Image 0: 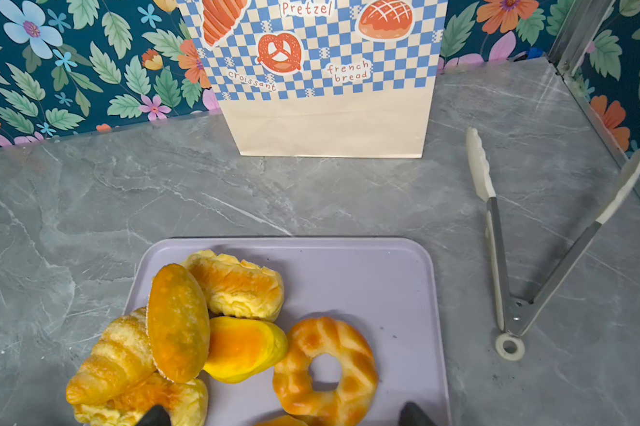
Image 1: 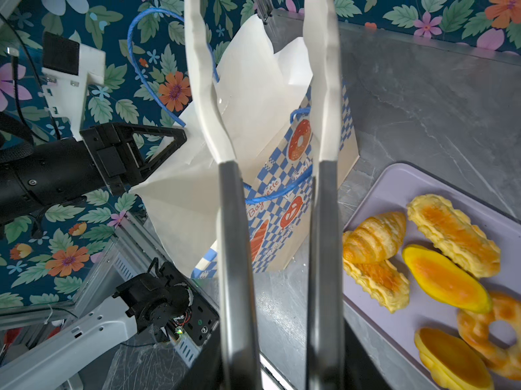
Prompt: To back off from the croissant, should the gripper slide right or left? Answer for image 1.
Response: Left

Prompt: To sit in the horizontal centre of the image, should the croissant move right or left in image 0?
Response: Right

